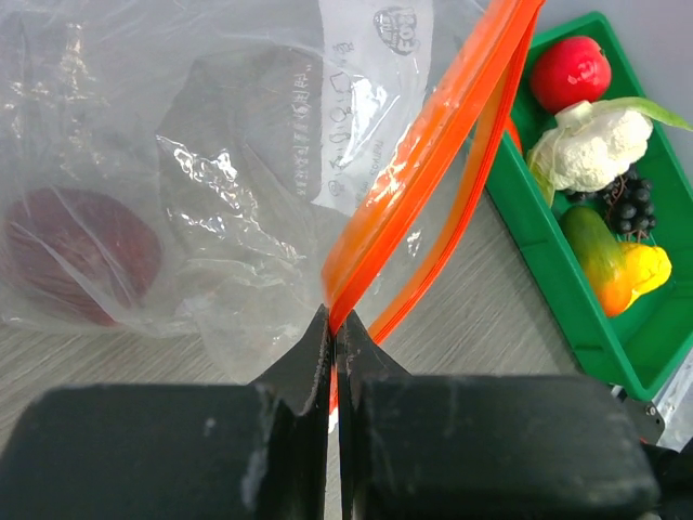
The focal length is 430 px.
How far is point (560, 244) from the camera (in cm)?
39.5
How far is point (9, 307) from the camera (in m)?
0.271
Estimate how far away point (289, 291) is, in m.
0.337
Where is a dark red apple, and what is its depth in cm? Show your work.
Pixel: (571, 73)
Edges: (558, 42), (578, 101)
Span in pixels = sqrt((578 - 558)^2 + (101 - 42)^2) = 62 px
Actual span ≈ 6.5 cm
Depth = focal length * actual span / span in pixels = 430 * 6.5 / 62 = 45.1 cm
